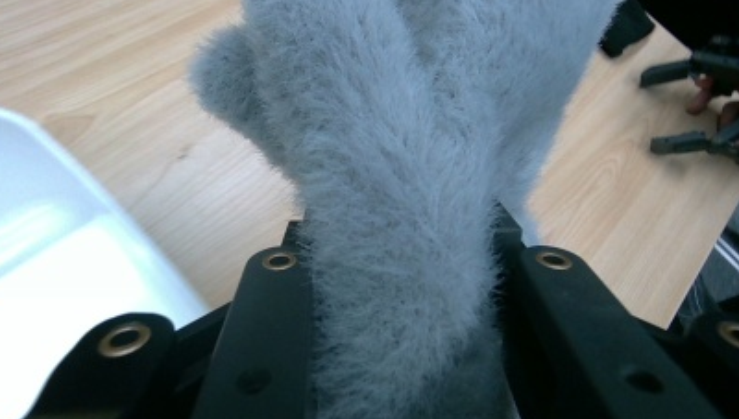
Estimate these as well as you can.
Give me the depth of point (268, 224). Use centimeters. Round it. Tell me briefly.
In this image, the depth of point (268, 224) is roughly 29cm.

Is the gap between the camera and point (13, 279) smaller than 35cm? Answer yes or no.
Yes

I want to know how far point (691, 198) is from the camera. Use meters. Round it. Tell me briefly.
In camera coordinates, point (691, 198) has a depth of 0.39m.

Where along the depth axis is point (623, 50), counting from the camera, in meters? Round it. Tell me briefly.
The distance from the camera to point (623, 50) is 0.43m.

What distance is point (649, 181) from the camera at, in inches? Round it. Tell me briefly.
From the lens, point (649, 181) is about 15in away.

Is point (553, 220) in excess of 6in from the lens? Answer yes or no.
Yes

